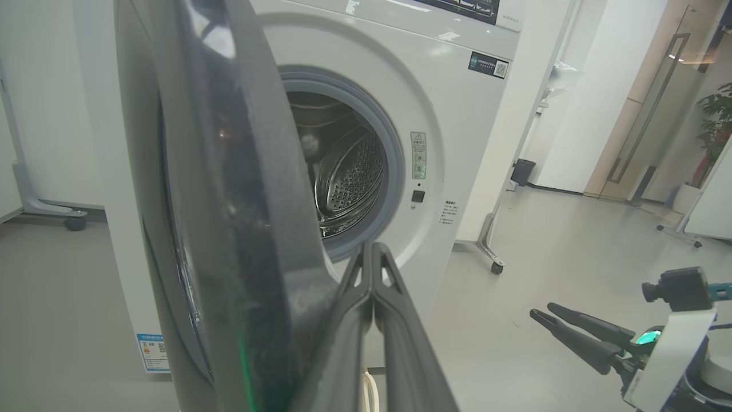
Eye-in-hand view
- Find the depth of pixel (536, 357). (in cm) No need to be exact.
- Somewhere near 81 cm.
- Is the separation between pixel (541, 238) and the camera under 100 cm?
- no
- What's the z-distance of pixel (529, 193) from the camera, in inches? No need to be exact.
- I'd say 117 in.
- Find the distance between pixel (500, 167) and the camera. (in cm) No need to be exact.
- The depth is 120 cm.
